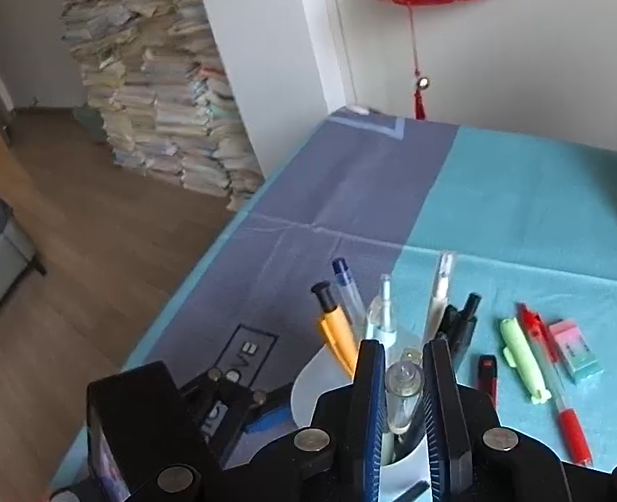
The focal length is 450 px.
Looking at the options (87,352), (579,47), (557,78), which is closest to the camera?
(579,47)

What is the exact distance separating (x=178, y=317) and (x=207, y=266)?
5.9cm

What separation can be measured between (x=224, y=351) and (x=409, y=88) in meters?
0.543

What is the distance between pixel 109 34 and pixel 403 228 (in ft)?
3.888

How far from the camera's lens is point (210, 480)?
7.5 cm

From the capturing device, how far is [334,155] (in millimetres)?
484

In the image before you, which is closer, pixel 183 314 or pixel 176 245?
pixel 183 314

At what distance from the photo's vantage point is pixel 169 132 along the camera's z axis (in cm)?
130.3

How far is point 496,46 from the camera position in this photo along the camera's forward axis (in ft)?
1.814

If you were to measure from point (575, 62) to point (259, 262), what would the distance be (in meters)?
0.496

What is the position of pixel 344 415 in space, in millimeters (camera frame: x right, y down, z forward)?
(7, 35, 92)

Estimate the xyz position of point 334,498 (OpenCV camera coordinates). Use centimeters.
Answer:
(0.3, 4.4, 7.1)

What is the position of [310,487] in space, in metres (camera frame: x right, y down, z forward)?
(-0.001, 0.043, 0.074)

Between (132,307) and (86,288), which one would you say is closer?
(132,307)

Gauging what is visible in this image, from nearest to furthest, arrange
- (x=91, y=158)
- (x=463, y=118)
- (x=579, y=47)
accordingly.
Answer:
(x=579, y=47), (x=463, y=118), (x=91, y=158)

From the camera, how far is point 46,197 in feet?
5.790

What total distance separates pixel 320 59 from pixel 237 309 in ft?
1.626

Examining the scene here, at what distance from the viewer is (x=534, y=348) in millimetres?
269

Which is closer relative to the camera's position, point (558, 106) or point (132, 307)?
point (558, 106)

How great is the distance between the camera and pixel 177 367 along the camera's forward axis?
1.140 ft

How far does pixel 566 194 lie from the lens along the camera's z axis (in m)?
0.358

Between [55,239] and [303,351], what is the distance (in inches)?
60.20

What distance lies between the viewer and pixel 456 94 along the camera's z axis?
651 millimetres
